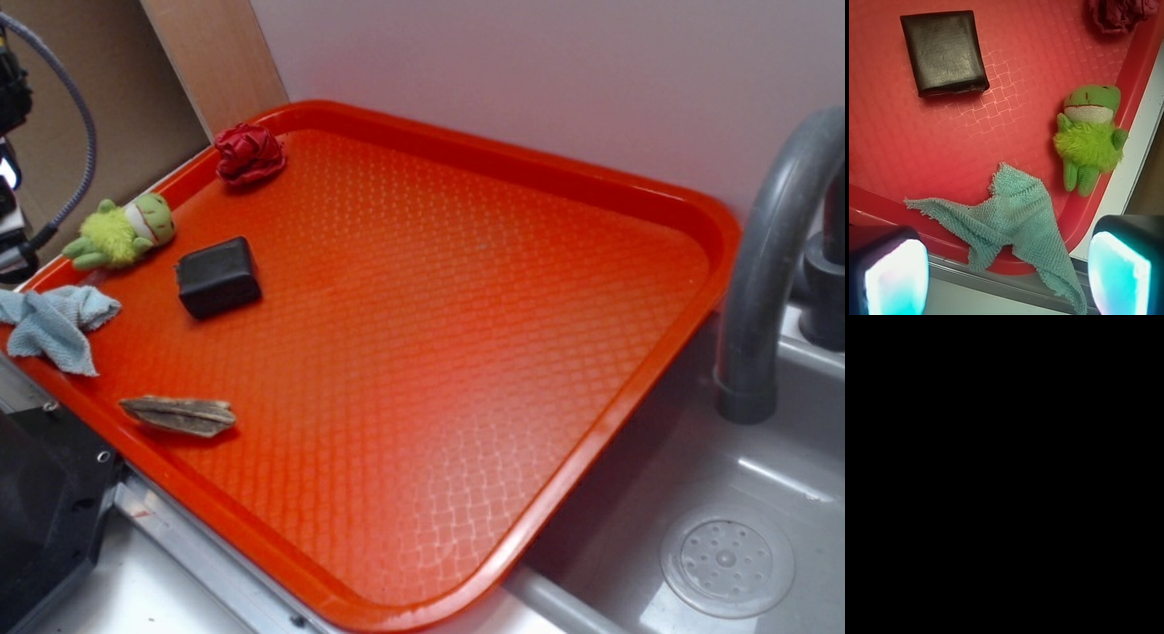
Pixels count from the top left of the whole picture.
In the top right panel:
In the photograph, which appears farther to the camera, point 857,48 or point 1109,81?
point 1109,81

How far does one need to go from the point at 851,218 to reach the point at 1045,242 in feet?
0.437

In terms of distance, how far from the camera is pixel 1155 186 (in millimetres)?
188

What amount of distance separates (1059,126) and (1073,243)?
8.9 centimetres

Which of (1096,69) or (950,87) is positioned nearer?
(950,87)

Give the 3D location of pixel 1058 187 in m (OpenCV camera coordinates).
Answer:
(0.043, 0.025, 0.181)

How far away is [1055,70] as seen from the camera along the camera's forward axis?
0.172 metres

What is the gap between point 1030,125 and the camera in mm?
171

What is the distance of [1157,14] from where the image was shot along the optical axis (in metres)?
0.162

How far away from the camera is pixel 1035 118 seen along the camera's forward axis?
0.172 m

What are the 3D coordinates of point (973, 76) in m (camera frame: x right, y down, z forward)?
(-0.019, -0.049, 0.130)

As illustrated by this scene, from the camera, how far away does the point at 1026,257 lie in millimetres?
156

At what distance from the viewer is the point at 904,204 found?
0.499 ft

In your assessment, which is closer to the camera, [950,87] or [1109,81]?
[950,87]

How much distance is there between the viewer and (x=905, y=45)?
14.2 centimetres

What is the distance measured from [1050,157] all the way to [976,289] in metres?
0.124

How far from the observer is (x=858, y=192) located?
0.462ft

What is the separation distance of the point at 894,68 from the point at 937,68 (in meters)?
0.041

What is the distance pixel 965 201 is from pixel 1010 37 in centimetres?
12.9

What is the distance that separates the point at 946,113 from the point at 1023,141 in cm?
6.2

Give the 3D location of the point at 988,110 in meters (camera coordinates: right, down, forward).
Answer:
(-0.013, -0.035, 0.162)
